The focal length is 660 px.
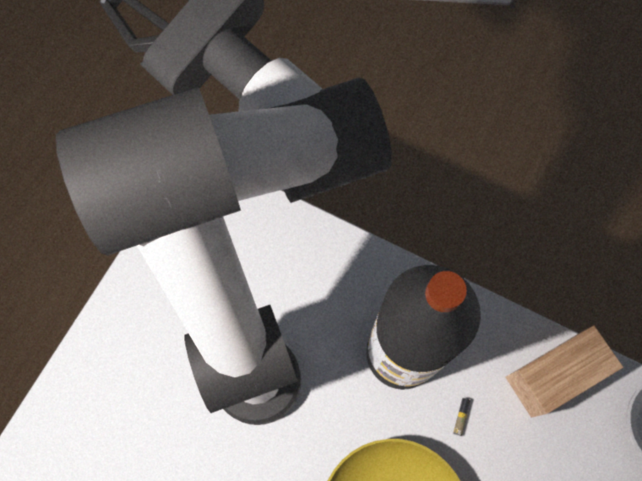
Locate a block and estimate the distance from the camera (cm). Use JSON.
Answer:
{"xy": [563, 372], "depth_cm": 75.0}

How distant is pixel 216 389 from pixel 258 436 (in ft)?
0.719

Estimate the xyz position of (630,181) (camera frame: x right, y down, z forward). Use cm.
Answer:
(87.9, -16.9, 188.4)

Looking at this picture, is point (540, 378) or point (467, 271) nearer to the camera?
point (540, 378)

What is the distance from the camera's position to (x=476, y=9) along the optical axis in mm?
2074

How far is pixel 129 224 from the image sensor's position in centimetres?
37.4

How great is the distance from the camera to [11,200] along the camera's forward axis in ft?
6.120

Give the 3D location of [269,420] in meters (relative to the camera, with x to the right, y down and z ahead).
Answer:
(-0.060, 0.207, 0.759)

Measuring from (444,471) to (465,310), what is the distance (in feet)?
0.903

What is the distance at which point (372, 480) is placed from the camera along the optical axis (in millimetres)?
764

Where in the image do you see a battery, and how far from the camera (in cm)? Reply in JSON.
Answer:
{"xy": [461, 417], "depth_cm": 78.1}

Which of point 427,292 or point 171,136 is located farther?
point 427,292

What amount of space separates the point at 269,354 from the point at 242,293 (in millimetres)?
105

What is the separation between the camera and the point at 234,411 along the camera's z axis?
0.760 m

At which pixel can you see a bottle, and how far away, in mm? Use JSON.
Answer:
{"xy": [421, 326], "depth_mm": 557}

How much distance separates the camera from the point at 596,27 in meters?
2.052

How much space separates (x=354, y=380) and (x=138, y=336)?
0.895 feet

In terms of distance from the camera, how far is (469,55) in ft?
6.627

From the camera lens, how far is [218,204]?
1.270 feet

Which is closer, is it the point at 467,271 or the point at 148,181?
the point at 148,181
